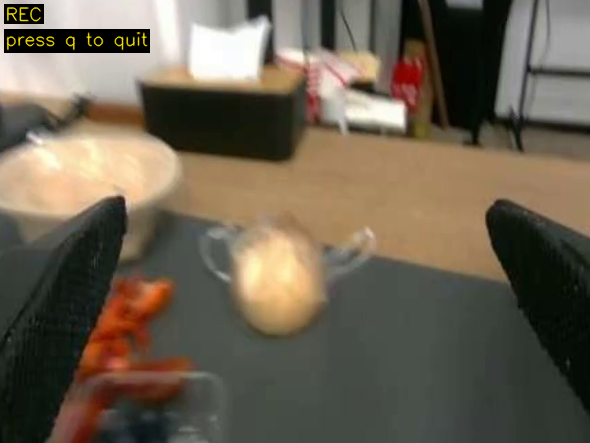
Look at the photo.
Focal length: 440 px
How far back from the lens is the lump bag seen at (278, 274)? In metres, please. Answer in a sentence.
The lump bag seen at (278, 274) is at a depth of 0.4 metres.
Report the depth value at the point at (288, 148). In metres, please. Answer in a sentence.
The distance between the lens and the point at (288, 148) is 0.6 metres.
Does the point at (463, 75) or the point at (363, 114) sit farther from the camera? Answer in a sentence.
Between the point at (463, 75) and the point at (363, 114), the more distant from the lens is the point at (463, 75).
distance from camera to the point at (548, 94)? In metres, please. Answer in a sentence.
The distance from the camera to the point at (548, 94) is 2.4 metres.
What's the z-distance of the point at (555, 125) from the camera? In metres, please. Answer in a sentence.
The distance from the camera to the point at (555, 125) comes out to 2.4 metres.
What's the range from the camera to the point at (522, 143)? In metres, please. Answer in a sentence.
The estimated depth of the point at (522, 143) from the camera is 2.3 metres.
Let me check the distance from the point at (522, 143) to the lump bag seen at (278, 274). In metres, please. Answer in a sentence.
The real-world distance between the point at (522, 143) and the lump bag seen at (278, 274) is approximately 2.3 metres.
